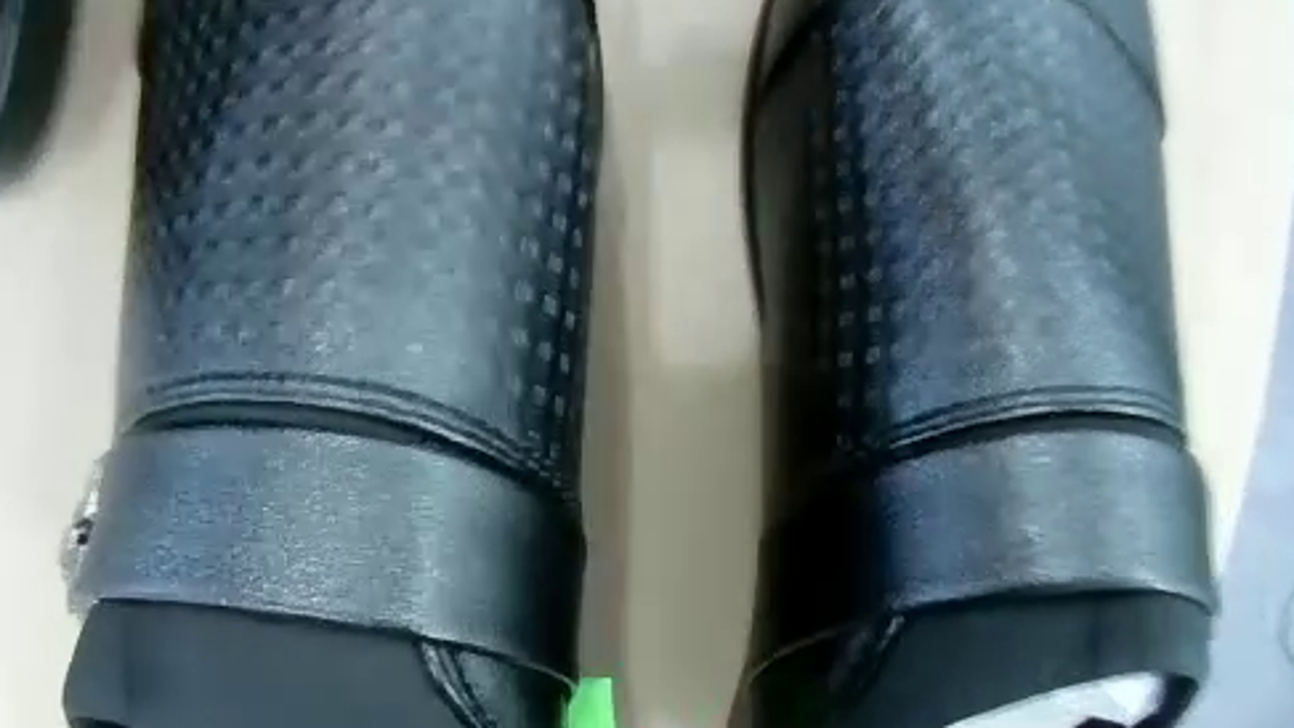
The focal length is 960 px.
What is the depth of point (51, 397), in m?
0.20
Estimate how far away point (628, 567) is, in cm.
20.9
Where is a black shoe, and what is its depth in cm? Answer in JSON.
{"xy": [330, 575], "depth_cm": 9.6}
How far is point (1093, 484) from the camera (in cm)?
11.2
